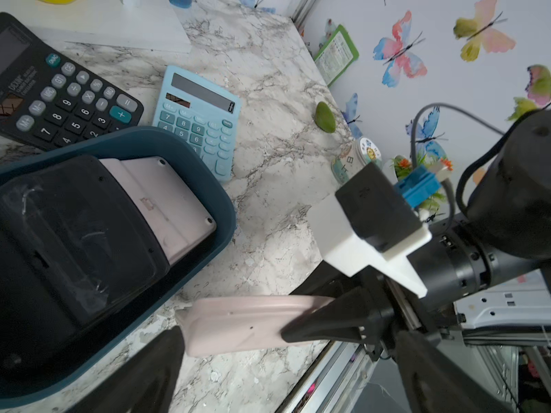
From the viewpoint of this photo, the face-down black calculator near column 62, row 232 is 18.3 cm away.
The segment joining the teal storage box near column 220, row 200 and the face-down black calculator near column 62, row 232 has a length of 15.0 cm.
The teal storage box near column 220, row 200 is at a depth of 30.2 cm.
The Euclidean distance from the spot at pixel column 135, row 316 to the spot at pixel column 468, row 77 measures 73.4 cm.
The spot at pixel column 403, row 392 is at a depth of 43.4 cm.
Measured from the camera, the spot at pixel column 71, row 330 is 17.7 cm away.
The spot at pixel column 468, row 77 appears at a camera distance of 50.5 cm.
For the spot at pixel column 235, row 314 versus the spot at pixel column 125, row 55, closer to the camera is the spot at pixel column 235, row 314.
